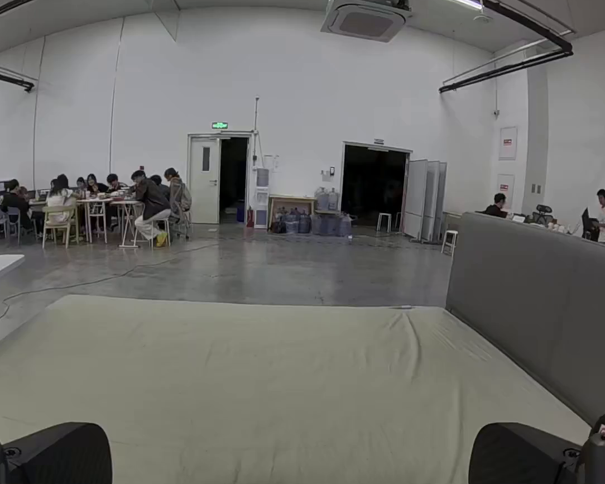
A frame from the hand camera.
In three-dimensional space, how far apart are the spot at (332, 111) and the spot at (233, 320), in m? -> about 6.62 metres
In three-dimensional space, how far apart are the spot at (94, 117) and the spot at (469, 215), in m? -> about 8.09 metres
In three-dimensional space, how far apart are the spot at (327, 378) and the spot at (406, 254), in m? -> about 4.95 metres
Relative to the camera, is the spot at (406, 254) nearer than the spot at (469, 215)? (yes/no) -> no
